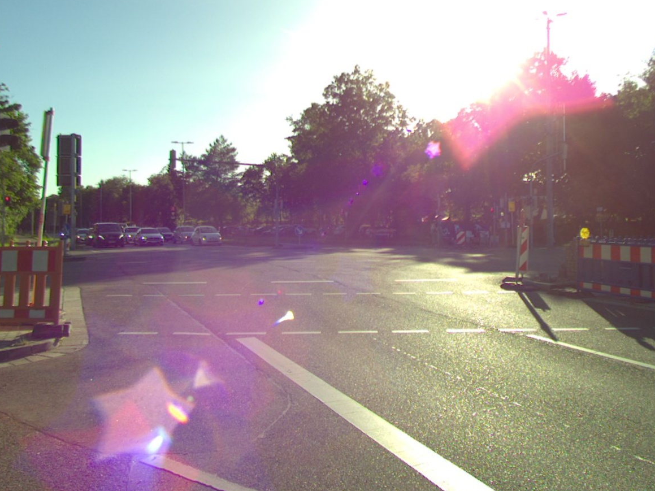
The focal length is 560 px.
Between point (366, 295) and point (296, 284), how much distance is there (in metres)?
2.57

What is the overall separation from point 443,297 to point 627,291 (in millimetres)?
3148

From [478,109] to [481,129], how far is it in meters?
2.46

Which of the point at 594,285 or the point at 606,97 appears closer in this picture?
the point at 594,285

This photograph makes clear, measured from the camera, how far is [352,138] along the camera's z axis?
183ft

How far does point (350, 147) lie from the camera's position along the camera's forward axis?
197 ft

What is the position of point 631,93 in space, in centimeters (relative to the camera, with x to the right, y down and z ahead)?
(3132, -1518, 5714)

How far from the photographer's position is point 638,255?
9.41 meters

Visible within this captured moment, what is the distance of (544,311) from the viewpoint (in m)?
9.17

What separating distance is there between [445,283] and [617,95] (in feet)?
178

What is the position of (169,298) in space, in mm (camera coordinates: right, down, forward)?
(-3060, 998, 11018)

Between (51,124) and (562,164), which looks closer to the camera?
(51,124)

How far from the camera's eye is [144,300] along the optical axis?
10.7 metres

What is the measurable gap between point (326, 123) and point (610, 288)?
167 feet

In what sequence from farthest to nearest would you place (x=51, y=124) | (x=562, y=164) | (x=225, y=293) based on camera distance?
(x=562, y=164) → (x=225, y=293) → (x=51, y=124)

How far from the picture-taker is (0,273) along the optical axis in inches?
278

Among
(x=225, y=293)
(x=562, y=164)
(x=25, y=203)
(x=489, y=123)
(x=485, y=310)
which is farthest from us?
(x=489, y=123)

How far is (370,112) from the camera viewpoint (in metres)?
56.5

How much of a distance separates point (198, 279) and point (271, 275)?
208 centimetres

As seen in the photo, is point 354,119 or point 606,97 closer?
point 606,97

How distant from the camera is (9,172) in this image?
4584 cm

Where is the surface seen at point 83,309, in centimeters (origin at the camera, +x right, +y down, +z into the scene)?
(-413, 105, 963)

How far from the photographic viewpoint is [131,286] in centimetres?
1341
